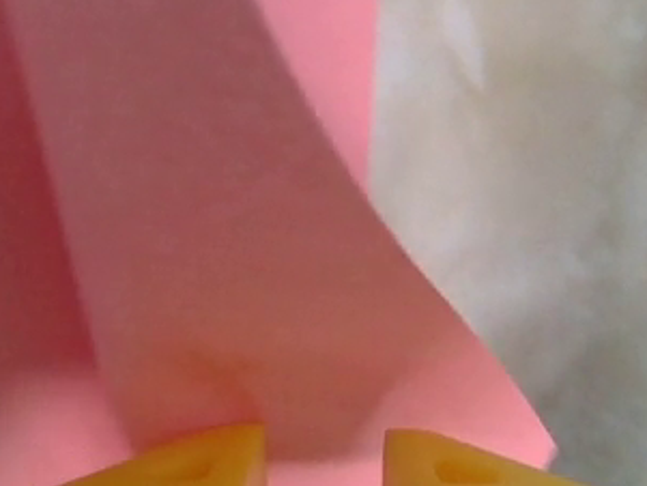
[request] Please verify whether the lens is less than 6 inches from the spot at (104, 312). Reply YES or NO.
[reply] YES
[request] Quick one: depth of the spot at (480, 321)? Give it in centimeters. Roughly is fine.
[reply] About 17 centimeters
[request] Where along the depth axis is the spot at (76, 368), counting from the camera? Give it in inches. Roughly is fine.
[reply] About 4 inches
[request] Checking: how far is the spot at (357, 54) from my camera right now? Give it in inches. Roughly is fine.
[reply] About 5 inches
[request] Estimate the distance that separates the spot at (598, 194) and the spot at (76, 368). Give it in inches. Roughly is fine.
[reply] About 5 inches
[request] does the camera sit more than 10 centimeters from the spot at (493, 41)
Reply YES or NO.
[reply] YES
